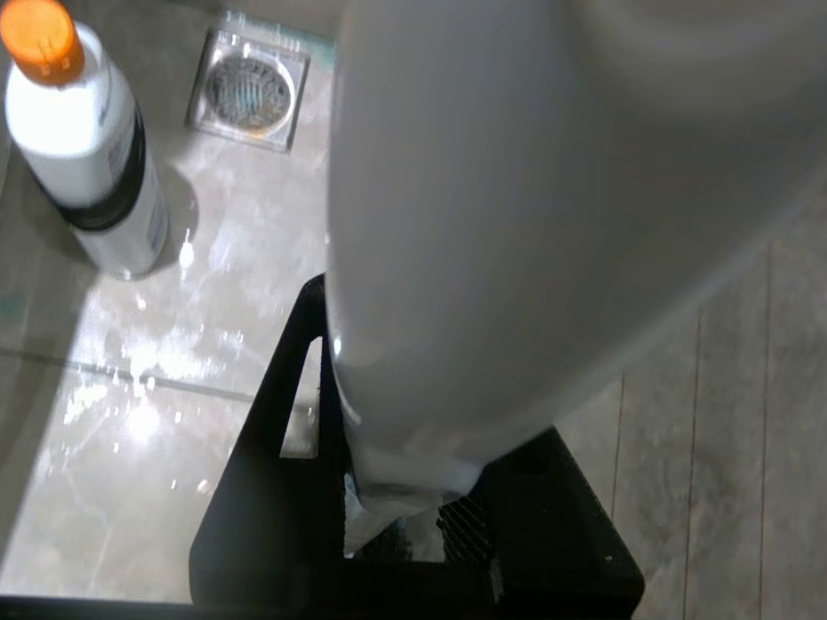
Is the width of the floor drain larger than 150 millimetres?
A. Yes B. No
B

Moving the cleaner so it sits at the floor drain: farther from the camera, or closer to the camera?
A. closer B. farther
B

With the wrist camera held in place, toward which side should the floor drain be moved to centre it horizontally in the image?
A. left B. right
B

When the floor drain is the comparison point, does the orange cap at pixel 38,29 sit closer to the camera or farther from it?
A. farther B. closer
B

The floor drain is the target. Which way does the orange cap at pixel 38,29 have to move in the image to reach it, right or left?
A. left B. right
B

Which way, left or right, should the cleaner be dragged across the image to reach the floor drain?
A. right B. left
A

